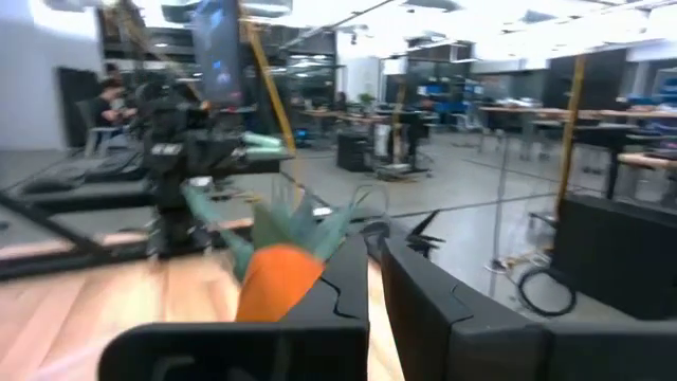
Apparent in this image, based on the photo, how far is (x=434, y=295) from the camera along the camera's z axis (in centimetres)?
6.8

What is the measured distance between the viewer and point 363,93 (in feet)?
16.794

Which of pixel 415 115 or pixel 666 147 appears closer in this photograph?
pixel 666 147

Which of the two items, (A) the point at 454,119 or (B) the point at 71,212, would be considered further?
(A) the point at 454,119

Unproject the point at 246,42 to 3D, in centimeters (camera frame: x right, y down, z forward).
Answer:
(-27.1, -44.8, 100.6)

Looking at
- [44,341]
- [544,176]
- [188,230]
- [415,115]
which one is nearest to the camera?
[44,341]

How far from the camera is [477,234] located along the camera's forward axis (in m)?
2.804

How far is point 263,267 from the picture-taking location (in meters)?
0.270

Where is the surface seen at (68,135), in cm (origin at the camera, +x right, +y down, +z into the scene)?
(-366.8, -79.6, 459.2)

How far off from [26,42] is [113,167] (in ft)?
15.541

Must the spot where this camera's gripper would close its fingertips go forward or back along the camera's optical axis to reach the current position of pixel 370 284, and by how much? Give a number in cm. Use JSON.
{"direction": "back", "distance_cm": 3.6}

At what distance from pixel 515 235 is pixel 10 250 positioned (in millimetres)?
2970

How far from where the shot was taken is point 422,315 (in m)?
0.068

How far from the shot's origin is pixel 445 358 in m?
0.058

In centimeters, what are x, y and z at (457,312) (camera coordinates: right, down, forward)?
(2.2, 2.1, 6.2)

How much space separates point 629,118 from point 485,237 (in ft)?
4.565

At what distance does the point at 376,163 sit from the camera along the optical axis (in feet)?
14.550

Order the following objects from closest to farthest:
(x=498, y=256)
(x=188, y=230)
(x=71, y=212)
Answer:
(x=188, y=230), (x=71, y=212), (x=498, y=256)

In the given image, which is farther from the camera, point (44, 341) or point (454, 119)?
point (454, 119)

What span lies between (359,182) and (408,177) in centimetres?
81.9

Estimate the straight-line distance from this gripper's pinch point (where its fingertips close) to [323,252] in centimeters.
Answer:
24.5

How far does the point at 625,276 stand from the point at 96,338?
7.539 ft

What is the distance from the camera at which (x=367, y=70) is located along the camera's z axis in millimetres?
5046

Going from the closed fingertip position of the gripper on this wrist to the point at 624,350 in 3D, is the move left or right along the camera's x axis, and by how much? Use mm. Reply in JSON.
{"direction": "right", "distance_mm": 21}

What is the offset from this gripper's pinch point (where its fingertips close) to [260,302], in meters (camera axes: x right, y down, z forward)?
(-0.069, 0.062, 0.146)

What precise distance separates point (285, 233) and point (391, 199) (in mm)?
3304

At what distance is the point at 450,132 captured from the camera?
5084 millimetres
